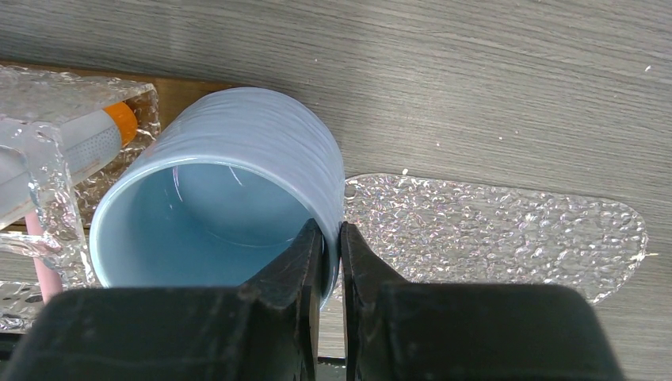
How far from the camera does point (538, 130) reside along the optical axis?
0.24m

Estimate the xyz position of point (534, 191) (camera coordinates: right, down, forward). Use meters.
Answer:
(0.149, 0.000, 0.258)

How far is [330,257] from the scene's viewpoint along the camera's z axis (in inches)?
5.09

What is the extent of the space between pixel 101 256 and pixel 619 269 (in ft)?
1.25

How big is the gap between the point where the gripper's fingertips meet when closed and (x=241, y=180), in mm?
60

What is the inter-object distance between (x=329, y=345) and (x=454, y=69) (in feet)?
0.82

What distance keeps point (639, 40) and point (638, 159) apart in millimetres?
88

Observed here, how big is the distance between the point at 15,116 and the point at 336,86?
15.3cm

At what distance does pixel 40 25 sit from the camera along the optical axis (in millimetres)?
187

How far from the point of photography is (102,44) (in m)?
0.19

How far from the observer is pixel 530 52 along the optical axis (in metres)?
0.22

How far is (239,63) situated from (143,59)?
0.06 metres

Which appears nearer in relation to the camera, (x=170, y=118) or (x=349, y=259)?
(x=349, y=259)

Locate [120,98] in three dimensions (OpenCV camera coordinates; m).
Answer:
(-0.099, -0.043, 0.155)

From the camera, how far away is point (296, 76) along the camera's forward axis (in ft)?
0.69

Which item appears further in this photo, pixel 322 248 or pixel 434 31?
pixel 434 31

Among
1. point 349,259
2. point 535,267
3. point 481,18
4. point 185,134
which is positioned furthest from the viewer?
point 535,267

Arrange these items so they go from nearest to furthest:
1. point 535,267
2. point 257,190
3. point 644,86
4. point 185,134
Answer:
1. point 185,134
2. point 257,190
3. point 644,86
4. point 535,267

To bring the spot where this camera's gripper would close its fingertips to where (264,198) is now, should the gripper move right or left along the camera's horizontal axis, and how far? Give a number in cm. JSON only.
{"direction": "left", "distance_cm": 3.6}

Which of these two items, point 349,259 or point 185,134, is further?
point 185,134

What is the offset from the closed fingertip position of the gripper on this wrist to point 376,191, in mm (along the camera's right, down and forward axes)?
(30, -17, 98)

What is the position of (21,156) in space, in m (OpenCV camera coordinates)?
(-0.102, -0.011, 0.110)

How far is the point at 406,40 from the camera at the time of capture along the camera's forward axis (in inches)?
8.13

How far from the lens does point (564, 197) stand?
26.2 centimetres

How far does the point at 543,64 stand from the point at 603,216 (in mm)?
140

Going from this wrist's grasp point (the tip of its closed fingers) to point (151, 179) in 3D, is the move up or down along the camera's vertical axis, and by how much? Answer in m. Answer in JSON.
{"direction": "up", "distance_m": 0.022}

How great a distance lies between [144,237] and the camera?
5.80 inches
